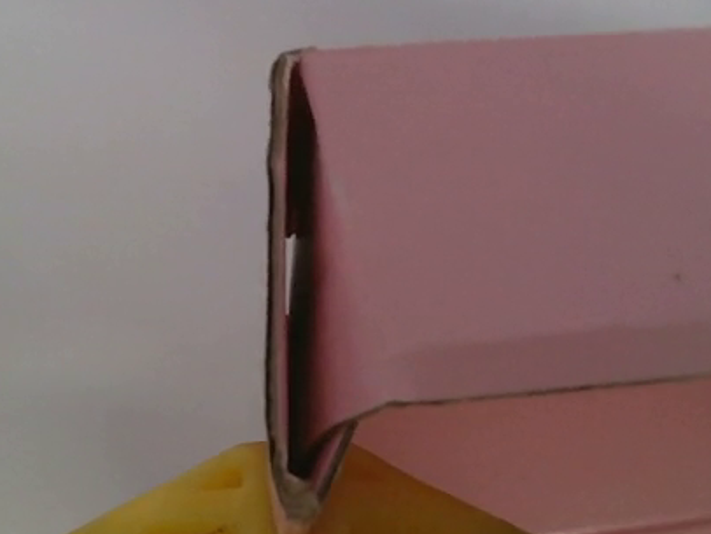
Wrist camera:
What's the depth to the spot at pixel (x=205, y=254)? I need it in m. 0.253 m.
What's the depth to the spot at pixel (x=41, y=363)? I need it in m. 0.222 m.
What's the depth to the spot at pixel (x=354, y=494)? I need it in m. 0.078 m.
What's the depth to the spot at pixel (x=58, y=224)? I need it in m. 0.241 m.
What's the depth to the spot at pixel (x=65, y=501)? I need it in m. 0.211 m.
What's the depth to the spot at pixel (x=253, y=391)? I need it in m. 0.240 m.
